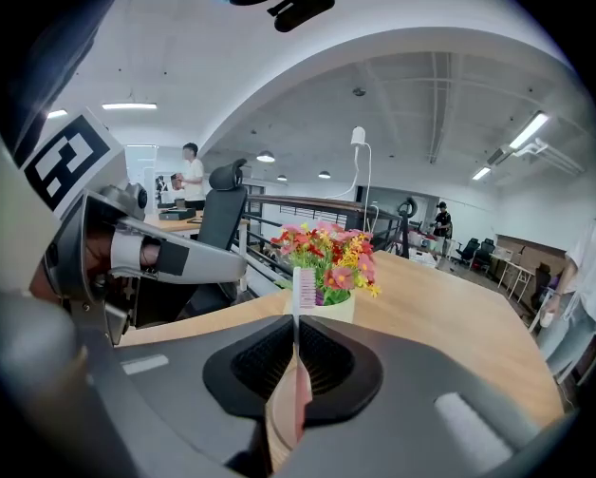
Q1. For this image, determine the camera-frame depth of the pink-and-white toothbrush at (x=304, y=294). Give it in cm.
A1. about 12 cm

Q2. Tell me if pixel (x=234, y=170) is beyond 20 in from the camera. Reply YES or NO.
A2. YES

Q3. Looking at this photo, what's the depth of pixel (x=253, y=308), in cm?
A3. about 28 cm

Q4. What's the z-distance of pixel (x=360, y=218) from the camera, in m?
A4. about 0.71 m

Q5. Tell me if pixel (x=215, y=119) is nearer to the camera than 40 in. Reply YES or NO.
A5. NO

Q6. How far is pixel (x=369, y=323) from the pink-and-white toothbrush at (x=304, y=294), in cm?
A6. about 23 cm

